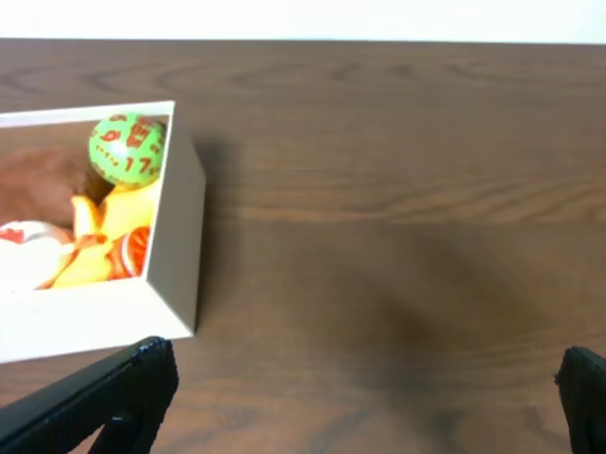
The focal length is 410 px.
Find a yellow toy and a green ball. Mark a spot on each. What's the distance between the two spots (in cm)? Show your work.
Yellow toy: at (102, 225), depth ≈ 33.1 cm
Green ball: at (128, 139), depth ≈ 33.5 cm
Difference across the image ≈ 7.3 cm
Depth difference = 33.5 − 33.1 = 0.4 cm
Straight-line distance = √(difference across the image² + depth difference²) = √(7.3² + 0.4²) = 7.3 cm
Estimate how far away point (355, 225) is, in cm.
41.8
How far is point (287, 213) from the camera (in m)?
0.423
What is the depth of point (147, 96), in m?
0.526
